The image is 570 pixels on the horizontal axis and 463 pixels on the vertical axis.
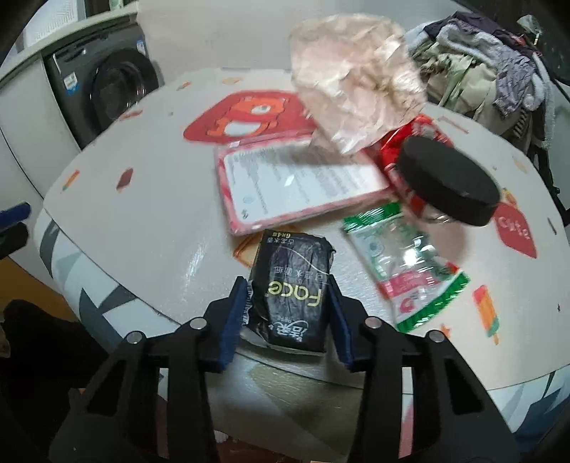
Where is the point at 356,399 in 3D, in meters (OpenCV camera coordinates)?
(0.042, 0.099, 0.094)

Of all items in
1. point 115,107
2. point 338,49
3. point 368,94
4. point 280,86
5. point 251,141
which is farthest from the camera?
point 115,107

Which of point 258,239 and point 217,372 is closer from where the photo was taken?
point 217,372

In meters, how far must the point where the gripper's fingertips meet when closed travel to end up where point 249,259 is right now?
0.04

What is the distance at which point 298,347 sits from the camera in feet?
0.31

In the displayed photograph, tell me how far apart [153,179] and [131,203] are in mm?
36

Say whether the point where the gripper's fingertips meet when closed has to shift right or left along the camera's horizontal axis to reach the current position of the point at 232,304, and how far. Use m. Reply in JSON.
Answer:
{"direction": "left", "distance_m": 0.025}

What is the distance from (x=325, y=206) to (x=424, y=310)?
10.0 centimetres

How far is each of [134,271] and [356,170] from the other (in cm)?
20.4

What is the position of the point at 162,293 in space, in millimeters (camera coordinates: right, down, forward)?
(-87, 46, 133)

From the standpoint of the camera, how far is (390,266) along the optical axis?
0.456 feet

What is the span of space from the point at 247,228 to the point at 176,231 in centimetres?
6.6

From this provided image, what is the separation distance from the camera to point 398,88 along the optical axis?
14.0 cm

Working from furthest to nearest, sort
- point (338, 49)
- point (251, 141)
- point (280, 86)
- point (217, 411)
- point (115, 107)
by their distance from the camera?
point (115, 107) → point (280, 86) → point (251, 141) → point (338, 49) → point (217, 411)

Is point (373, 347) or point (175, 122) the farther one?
point (175, 122)

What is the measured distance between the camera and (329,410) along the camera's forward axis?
0.09 m

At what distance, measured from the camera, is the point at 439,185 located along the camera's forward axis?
108 millimetres

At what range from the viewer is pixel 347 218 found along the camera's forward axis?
15.7 cm

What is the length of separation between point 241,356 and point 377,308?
89 millimetres

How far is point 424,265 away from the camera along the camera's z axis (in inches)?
5.05

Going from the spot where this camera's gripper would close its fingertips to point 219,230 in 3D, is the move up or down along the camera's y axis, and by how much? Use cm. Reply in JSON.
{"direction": "up", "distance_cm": 3.5}

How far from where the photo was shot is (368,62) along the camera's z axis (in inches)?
5.09

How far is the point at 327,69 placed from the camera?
0.13 metres

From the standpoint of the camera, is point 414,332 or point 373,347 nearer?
point 373,347

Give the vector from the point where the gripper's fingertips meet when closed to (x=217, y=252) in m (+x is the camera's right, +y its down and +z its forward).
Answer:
(-0.050, -0.019, 0.022)

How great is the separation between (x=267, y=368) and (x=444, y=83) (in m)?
0.84

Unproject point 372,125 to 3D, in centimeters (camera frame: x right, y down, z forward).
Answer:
(7.5, -8.8, 16.2)
